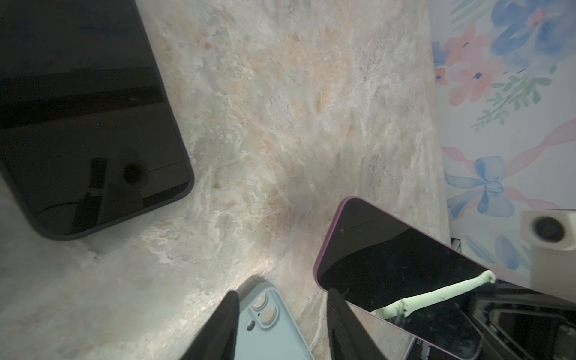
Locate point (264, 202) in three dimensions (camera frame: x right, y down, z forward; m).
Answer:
(-0.016, 0.015, 0.176)

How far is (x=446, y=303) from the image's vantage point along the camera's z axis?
15.9 centimetres

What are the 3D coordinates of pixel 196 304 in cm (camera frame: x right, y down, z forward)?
(-6.1, 8.0, 14.3)

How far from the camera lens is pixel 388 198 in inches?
12.28

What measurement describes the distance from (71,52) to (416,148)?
447 millimetres

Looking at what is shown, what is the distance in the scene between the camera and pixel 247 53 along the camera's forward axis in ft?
0.537

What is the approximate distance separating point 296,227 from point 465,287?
0.473 feet

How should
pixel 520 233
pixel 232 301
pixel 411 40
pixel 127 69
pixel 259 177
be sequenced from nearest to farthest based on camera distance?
pixel 232 301 < pixel 127 69 < pixel 259 177 < pixel 411 40 < pixel 520 233

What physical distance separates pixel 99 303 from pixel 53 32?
0.129m

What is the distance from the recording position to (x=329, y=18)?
0.223 meters

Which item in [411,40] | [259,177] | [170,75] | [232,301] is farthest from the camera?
[411,40]

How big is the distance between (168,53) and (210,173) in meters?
0.076

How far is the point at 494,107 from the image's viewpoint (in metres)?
0.428

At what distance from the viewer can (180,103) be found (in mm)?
134

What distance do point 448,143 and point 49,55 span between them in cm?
67.0

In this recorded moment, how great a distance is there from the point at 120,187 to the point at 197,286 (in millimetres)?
79

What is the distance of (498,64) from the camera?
405mm

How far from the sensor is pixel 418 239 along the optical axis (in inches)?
6.29

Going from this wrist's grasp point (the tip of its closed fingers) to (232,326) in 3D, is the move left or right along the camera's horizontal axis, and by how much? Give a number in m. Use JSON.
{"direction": "left", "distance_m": 0.019}

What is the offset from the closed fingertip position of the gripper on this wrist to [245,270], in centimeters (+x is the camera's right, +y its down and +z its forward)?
(-3.0, 1.5, 7.2)

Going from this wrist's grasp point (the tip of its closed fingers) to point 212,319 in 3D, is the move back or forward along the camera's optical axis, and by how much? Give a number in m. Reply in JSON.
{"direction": "back", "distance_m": 0.021}

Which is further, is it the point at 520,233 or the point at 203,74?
the point at 520,233

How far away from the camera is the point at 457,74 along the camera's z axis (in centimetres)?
45.4

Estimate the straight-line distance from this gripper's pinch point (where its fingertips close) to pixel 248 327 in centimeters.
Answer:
10.0

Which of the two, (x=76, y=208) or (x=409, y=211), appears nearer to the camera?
(x=76, y=208)

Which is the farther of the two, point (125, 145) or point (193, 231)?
point (193, 231)

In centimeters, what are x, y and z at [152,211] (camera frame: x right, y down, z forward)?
(-7.8, 1.5, 12.1)
